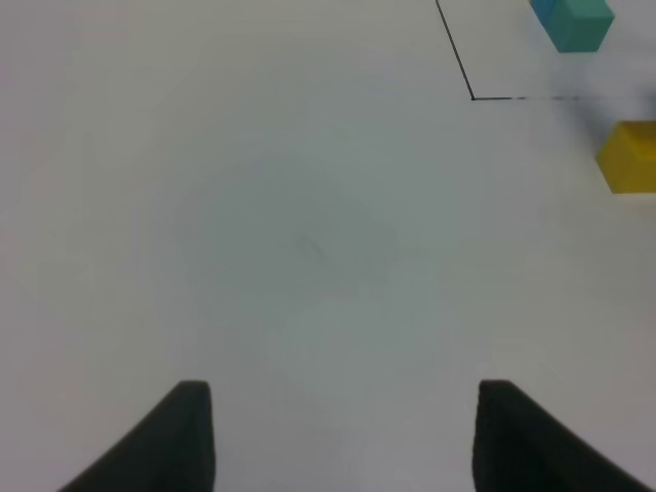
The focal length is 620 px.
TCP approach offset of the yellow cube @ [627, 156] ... 358 mm.
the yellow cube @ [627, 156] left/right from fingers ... Right 219 mm.
